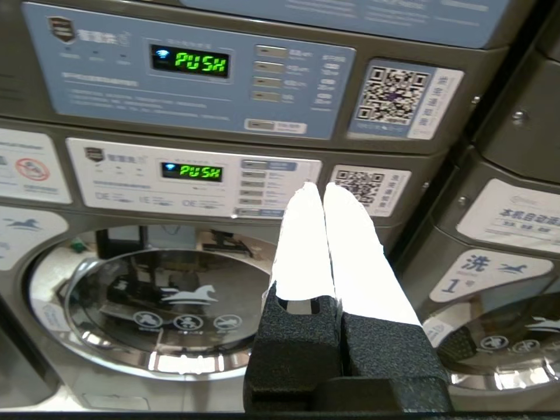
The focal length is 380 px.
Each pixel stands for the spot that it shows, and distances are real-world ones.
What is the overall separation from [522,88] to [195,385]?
0.918 m

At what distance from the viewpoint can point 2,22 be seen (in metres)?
0.324

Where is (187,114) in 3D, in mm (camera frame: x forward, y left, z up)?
(390, 94, 98)

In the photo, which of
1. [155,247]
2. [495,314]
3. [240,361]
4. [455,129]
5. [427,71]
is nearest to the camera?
[427,71]

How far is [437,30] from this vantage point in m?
0.344

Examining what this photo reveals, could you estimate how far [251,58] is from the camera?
0.350m

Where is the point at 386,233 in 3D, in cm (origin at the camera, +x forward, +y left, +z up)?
(57.7, -16.2, -3.5)

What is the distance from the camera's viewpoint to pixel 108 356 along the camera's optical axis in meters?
0.800

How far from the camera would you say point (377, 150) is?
45.0cm

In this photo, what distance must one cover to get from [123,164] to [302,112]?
0.210 metres

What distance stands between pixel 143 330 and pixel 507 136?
0.706 m

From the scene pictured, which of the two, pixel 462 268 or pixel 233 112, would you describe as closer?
pixel 233 112

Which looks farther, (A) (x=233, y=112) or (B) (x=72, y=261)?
(B) (x=72, y=261)

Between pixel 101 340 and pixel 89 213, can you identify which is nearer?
pixel 89 213

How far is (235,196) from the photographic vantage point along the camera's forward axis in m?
0.482

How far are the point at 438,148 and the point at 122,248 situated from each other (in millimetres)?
458

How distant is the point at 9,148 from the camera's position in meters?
0.422

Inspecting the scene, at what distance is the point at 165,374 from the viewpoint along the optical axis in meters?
0.863

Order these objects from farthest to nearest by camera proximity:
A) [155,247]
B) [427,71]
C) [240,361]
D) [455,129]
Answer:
[240,361]
[155,247]
[455,129]
[427,71]

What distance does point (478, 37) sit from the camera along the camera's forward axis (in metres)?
0.353

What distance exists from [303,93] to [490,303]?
53.9cm

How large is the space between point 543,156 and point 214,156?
385 mm

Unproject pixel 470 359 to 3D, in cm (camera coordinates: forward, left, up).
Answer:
(85.4, -43.5, -34.1)
